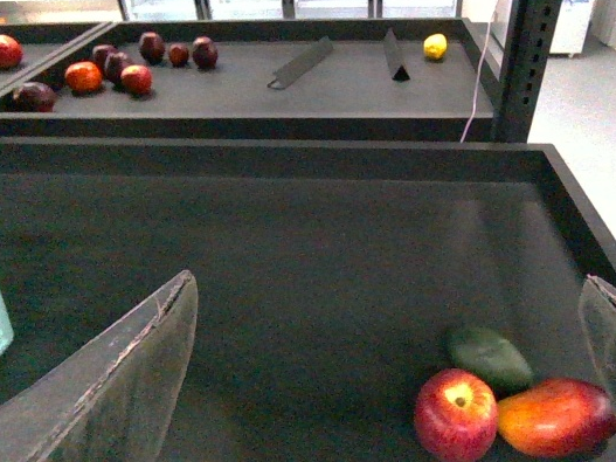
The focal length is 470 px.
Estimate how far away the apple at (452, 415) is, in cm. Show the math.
Actual span ≈ 7.7 cm
Edge pixels: (414, 415), (497, 415)
Span in the image = 497 - 414 = 83 px
Distance from the camera = focal length × actual span / span in the image = 470 × 7.7 / 83 = 43.6 cm
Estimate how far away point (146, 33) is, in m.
1.419
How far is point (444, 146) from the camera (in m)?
0.829
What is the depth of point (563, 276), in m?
0.658
